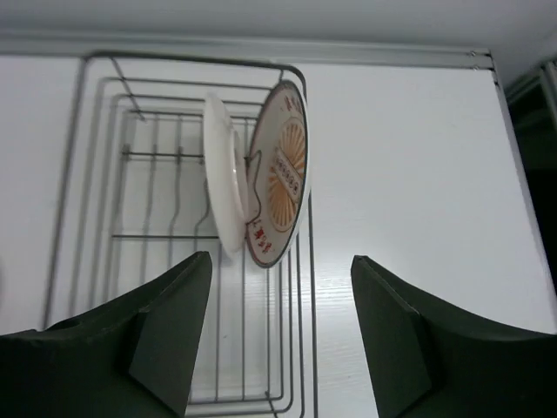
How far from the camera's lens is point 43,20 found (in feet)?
1.62

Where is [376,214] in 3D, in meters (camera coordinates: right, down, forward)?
(0.133, 0.002, 0.498)

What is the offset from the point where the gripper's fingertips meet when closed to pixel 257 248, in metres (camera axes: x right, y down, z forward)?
(-0.027, 0.017, 0.223)

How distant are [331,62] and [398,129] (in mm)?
155

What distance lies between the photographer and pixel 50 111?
46.3cm

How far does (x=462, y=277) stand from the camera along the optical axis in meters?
0.50

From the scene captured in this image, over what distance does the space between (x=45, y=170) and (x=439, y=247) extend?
553 millimetres

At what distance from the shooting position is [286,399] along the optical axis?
1.379ft

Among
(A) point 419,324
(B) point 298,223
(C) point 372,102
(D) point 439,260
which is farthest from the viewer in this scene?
(C) point 372,102

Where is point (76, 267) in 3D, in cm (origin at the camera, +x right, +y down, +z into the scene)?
(-25.8, 6.8, 42.0)

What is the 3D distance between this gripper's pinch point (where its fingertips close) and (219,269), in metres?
0.31

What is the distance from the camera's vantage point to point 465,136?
557 mm

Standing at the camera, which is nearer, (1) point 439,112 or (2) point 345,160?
(2) point 345,160

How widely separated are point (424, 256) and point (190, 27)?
0.50 meters

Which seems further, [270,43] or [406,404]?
[270,43]

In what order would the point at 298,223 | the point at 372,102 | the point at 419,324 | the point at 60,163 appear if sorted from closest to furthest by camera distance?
the point at 419,324 < the point at 298,223 < the point at 60,163 < the point at 372,102

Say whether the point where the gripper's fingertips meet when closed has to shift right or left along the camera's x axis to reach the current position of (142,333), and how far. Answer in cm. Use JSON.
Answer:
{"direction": "left", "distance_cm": 3.0}

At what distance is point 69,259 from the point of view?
421 millimetres

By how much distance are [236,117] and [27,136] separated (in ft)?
0.91

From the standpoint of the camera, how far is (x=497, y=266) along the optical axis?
0.51 metres

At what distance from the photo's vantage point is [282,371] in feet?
1.40

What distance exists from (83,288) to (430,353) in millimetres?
446

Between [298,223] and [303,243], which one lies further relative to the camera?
[303,243]

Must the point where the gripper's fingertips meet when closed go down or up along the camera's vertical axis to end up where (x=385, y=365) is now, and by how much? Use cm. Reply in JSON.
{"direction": "down", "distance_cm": 2.4}

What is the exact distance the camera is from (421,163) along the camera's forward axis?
0.53m

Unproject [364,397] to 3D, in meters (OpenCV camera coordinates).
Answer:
(0.101, 0.236, 0.434)

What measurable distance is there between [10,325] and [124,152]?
0.25 meters
